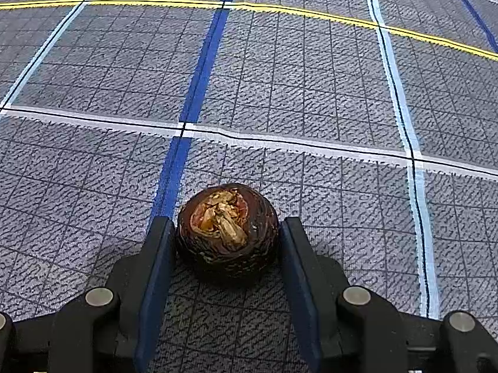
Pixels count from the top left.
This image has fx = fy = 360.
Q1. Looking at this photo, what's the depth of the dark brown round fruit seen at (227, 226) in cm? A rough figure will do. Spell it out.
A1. eleven centimetres

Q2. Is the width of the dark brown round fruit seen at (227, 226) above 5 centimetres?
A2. no

